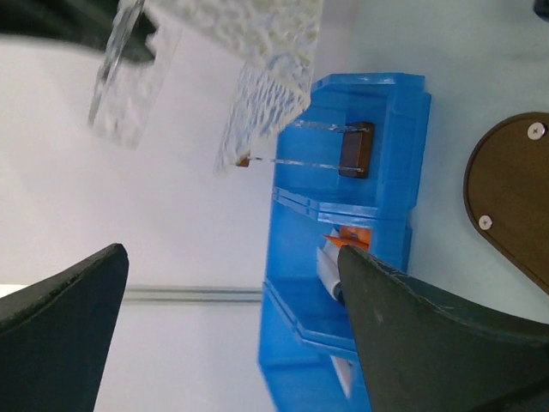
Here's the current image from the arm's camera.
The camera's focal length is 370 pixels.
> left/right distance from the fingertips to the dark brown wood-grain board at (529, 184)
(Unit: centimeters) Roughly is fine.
21 centimeters right
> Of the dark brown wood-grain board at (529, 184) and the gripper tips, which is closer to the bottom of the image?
the gripper tips
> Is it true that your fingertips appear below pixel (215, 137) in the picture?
yes
